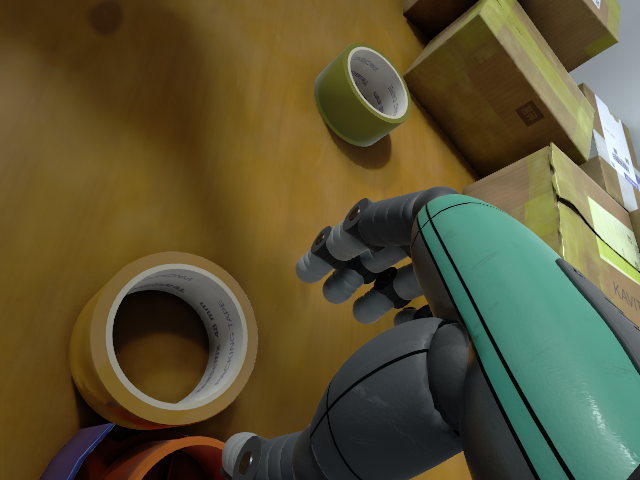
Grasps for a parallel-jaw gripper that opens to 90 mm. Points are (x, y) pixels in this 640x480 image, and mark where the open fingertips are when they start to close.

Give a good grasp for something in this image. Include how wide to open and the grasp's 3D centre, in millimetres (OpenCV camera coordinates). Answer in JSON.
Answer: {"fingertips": [[121, 254], [145, 306]], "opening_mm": 35, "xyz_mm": [-115, 25, 291]}

